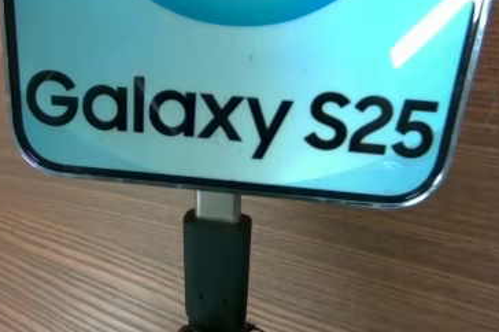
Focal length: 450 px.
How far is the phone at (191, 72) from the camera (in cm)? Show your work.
True span ≈ 6.8 cm
Edge pixels: (7, 72), (472, 72)
Span in pixels = 472 - 7 = 465 px
Depth = focal length · true span / span in pixels = 450 · 6.8 / 465 = 6.6 cm
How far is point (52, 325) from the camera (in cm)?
35.6
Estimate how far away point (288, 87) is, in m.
0.063
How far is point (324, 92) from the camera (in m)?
0.063
